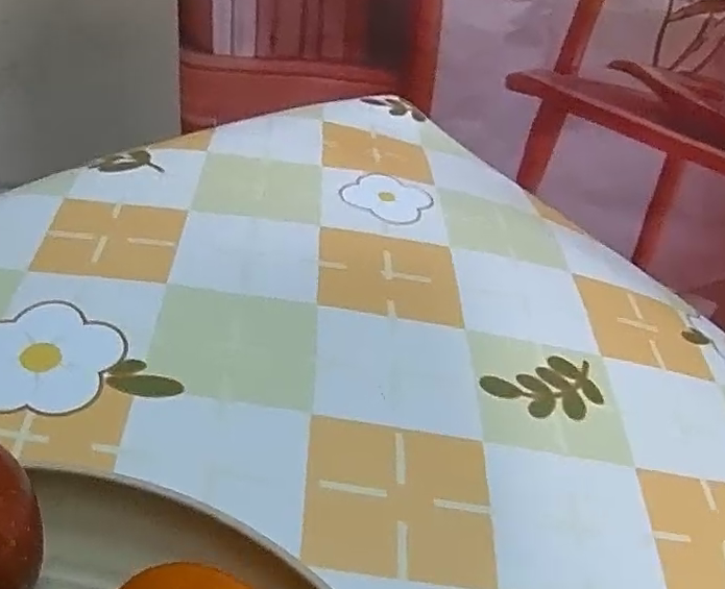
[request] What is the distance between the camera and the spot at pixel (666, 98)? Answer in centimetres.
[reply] I'd estimate 63.8 centimetres.
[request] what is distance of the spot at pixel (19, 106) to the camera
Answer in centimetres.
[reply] 98.5 centimetres from the camera.
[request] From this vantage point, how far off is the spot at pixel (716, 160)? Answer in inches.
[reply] The depth is 26.1 inches.
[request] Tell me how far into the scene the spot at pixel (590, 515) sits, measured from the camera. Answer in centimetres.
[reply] Estimated at 22.8 centimetres.
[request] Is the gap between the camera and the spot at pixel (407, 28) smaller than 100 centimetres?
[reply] yes
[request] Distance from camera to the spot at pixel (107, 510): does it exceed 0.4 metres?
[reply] no
